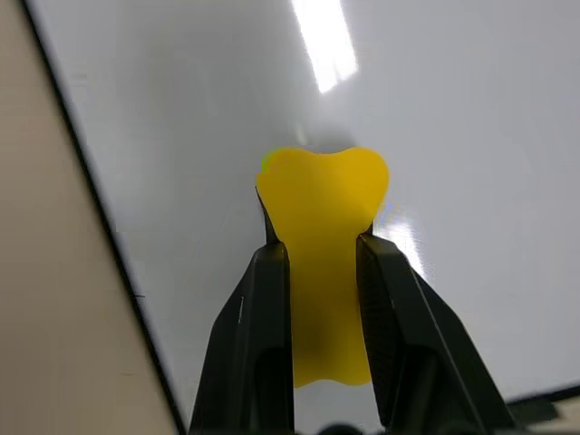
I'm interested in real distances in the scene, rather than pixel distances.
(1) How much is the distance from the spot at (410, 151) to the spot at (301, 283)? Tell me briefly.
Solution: Roughly 6.2 cm.
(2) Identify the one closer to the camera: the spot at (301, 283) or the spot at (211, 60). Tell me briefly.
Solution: The spot at (301, 283), I think.
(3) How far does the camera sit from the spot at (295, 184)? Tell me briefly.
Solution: It's roughly 9.4 cm from the lens.
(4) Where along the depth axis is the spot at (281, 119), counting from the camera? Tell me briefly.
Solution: It's roughly 12.3 cm from the lens.
